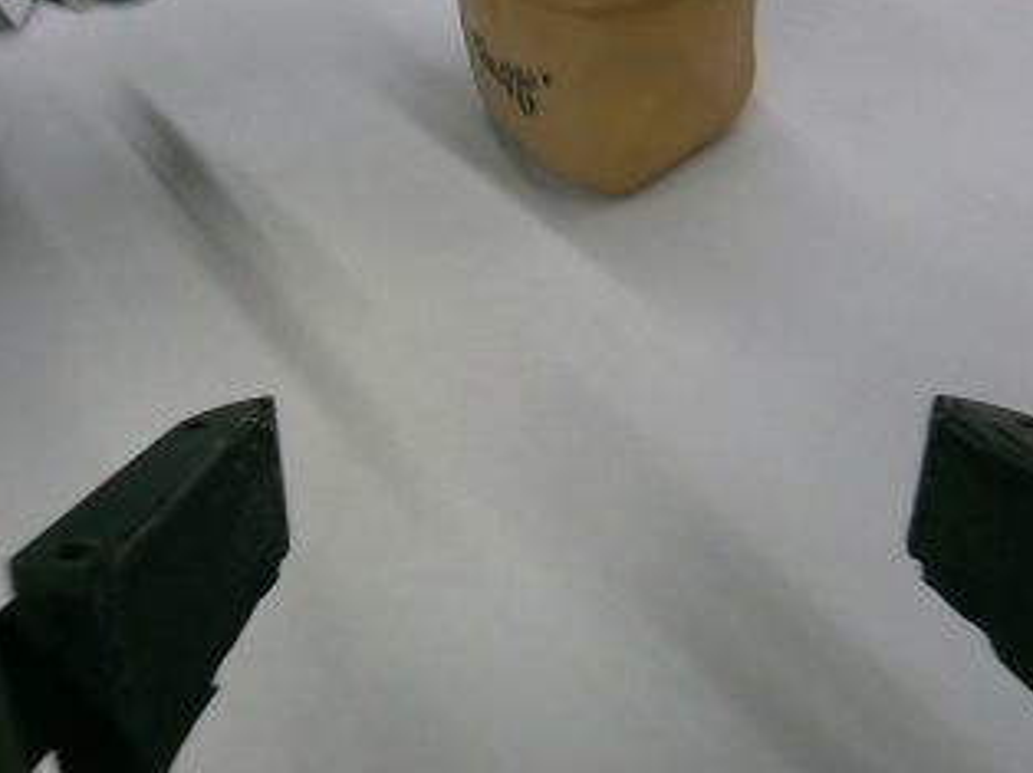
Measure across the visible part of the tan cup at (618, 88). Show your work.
Physical span ≈ 7.2 cm
Edges: (481, 88), (748, 88)
Apparent span = 748 - 481 = 267 px
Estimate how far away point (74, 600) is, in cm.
5.6
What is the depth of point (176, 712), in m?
0.065
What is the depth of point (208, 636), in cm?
7.2
